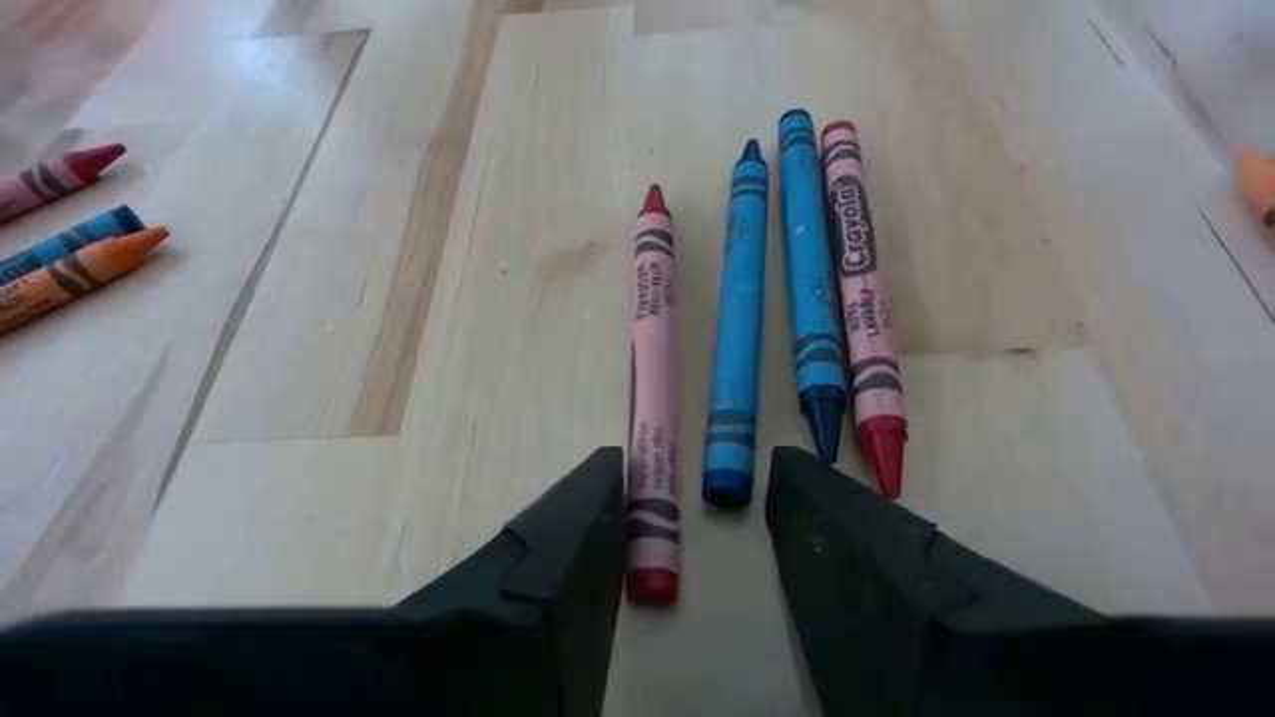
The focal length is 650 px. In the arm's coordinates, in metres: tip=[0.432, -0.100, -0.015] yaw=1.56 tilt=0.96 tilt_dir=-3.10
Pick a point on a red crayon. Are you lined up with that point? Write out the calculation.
Red crayon: at (650, 387)
Where the gripper would land if lowered straight down: (702, 476)
Error right in the image ≈ -0.008 m
Error up in the image ≈ 0.017 m
Image right, in the arm's axes = (cos(yaw), sin(yaw)) = (cos(1.56), sin(1.56)) = (0.011, 1.000)
Image up, in the arm's axes = (-sin(yaw), cos(yaw)) = (-1.000, 0.011)
Move = error right × image right + error up × image up = -0.008 × (0.011, 1.000) + 0.017 × (-1.000, 0.011) = (-0.017, -0.008) m
Target = tip + move = (0.432, -0.100) + (-0.017, -0.008) = (0.415, -0.108) m
Length of the move = √((-0.017)² + (-0.008)²) = 0.019 m
Lined up (within 0.02 m)? 0.019 < 0.02, so yes
